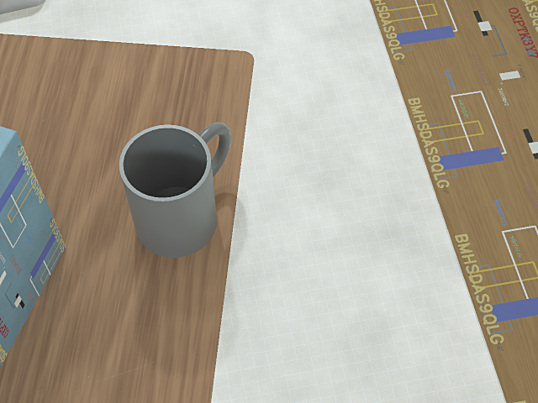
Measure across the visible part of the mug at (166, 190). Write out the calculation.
Actual size ~ 6.8 cm
Edges: (124, 190), (213, 190)
Size in pixels = 213 - 124 = 89 px
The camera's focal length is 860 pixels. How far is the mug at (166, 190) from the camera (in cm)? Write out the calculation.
Distance from the camera = focal length * actual size / size in pixels = 860 * 6.8 / 89 = 65.7 cm
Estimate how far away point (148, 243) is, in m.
0.689
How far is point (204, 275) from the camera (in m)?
0.688
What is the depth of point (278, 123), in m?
0.765
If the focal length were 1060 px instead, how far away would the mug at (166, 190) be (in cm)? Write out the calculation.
Distance from the camera = focal length * actual size / size in pixels = 1060 * 6.8 / 89 = 81.0 cm
